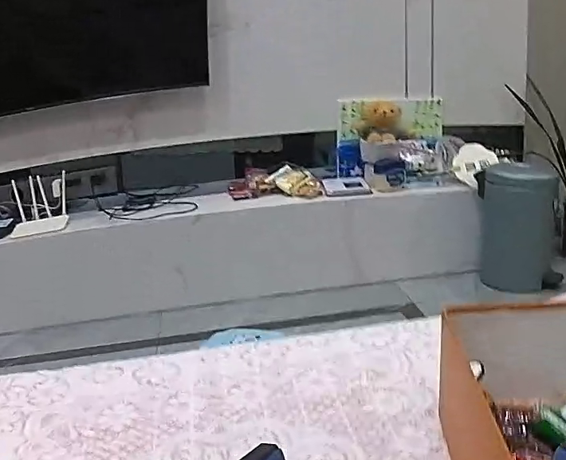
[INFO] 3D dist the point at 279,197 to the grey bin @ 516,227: 75 cm
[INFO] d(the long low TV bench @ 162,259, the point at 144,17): 75 cm
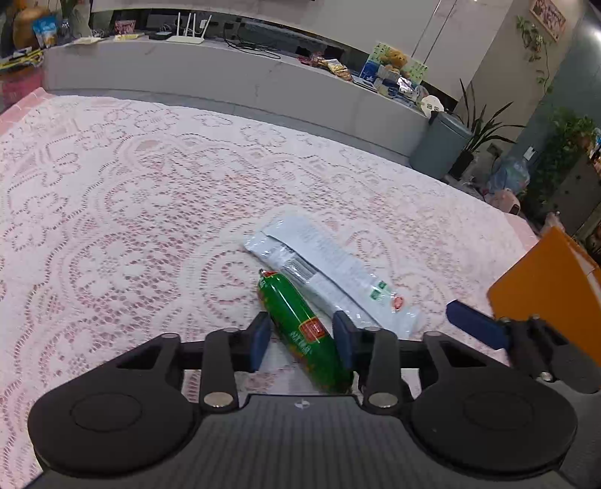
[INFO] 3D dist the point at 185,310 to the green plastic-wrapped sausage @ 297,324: 7 cm
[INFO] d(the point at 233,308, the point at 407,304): 14 cm
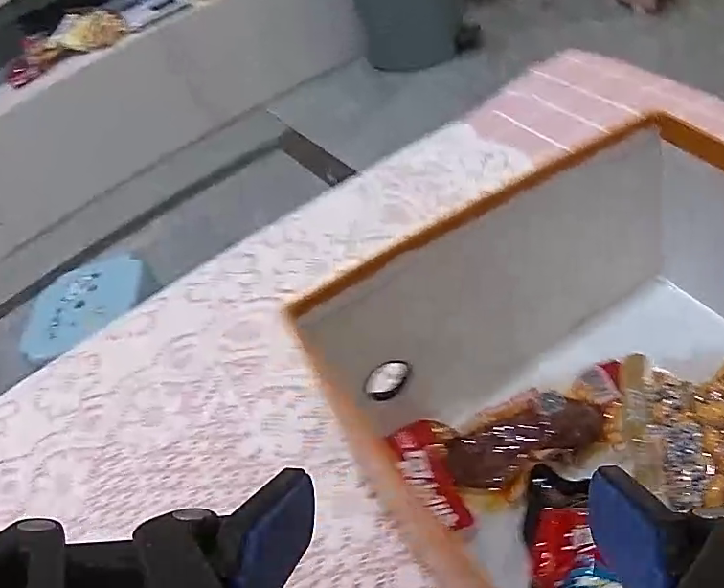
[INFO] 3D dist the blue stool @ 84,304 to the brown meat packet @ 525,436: 84 cm
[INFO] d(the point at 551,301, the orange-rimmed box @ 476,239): 7 cm
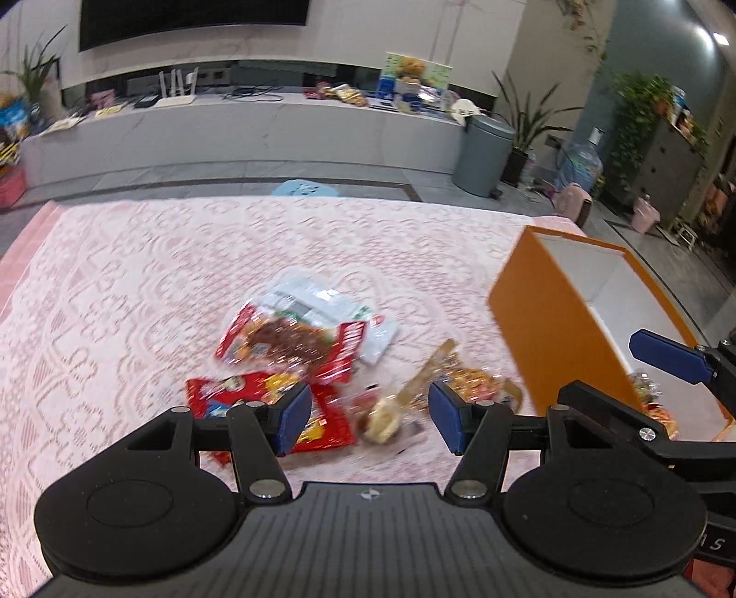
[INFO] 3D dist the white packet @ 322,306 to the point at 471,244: 27 cm
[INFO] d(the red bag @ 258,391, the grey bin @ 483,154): 159 cm
